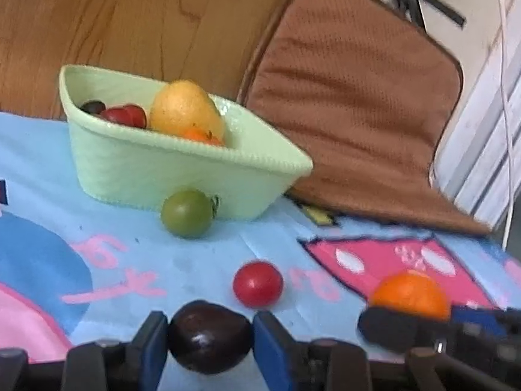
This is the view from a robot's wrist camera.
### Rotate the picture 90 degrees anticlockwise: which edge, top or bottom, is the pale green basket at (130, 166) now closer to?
Bottom

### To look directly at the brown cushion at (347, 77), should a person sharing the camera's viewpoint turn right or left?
Right

